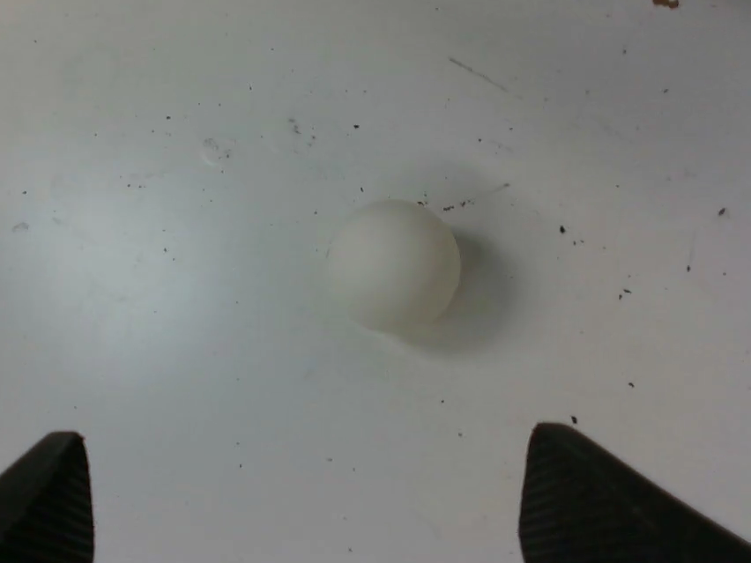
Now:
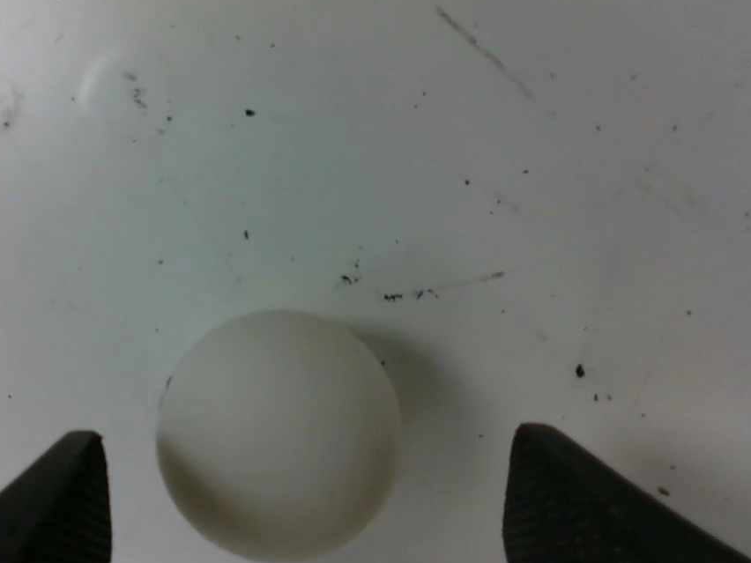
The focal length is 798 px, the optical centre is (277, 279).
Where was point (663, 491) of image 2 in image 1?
[627, 291]
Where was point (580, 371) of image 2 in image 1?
[562, 229]
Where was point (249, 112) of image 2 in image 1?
[355, 126]
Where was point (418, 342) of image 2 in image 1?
[466, 230]
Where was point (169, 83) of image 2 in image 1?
[311, 120]
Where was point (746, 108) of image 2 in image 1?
[624, 76]
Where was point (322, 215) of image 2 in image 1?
[401, 171]
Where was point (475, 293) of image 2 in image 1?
[494, 197]
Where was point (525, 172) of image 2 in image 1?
[510, 129]
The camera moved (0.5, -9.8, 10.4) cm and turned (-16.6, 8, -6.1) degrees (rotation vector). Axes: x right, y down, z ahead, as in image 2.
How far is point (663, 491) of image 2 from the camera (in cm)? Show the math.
Same point in image 1: (627, 291)
Lens distortion: small
With the camera's turn undone = (627, 291) rotated by (16.6, -8, 6.1) degrees = (518, 91)
Disparity in y = 91 - 491 = -400 px
Pixels from centre = 91 - 279 = -188 px
Depth = (focal length × move down - pixels from centre × move ahead) / disparity = (798 × (-9.8) - (-188) × 10.4) / (-400) = (-7820.4 - (-1955.2)) / (-400) = -5865.2 / (-400) = 14.7 cm
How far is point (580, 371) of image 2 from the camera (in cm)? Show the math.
Same point in image 1: (562, 229)
Lens distortion: small
With the camera's turn undone = (562, 229) rotated by (16.6, -8, 6.1) degrees = (469, 19)
Disparity in y = 19 - 371 = -352 px
Pixels from centre = 19 - 279 = -260 px
Depth = (focal length × move down - pixels from centre × move ahead) / disparity = (798 × (-9.8) - (-260) × 10.4) / (-352) = (-7820.4 - (-2704)) / (-352) = -5116.4 / (-352) = 14.5 cm
